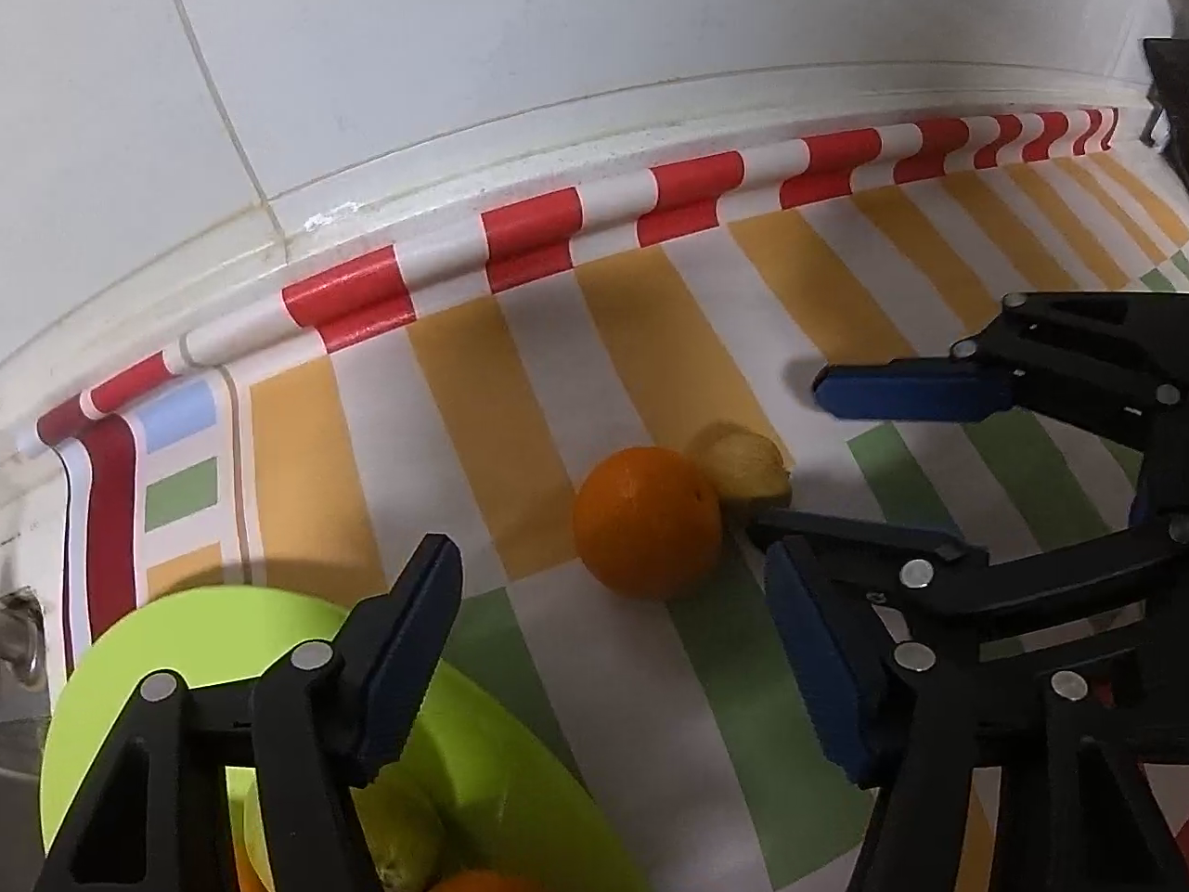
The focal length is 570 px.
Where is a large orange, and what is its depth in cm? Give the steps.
Position in the image: (649, 527)
Opposite edges: (647, 447), (647, 598)
Span in the image = 598 - 447 = 151 px
True span ≈ 3.8 cm
Depth = focal length × true span / span in the image = 570 × 3.8 / 151 = 14.3 cm
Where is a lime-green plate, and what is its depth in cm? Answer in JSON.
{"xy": [515, 807], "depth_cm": 11.1}
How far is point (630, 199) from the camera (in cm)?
20.2
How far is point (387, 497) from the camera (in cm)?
17.4
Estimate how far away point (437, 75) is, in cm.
16.1
